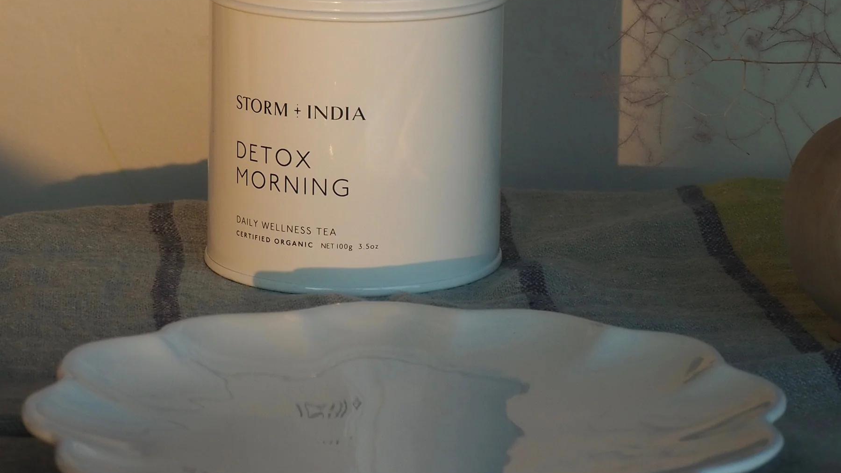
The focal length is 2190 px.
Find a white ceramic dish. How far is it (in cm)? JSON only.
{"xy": [407, 421], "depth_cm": 63.2}
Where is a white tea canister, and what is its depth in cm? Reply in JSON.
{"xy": [356, 98], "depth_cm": 75.2}
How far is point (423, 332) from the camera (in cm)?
68.6
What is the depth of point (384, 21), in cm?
75.2
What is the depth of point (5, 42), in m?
0.933
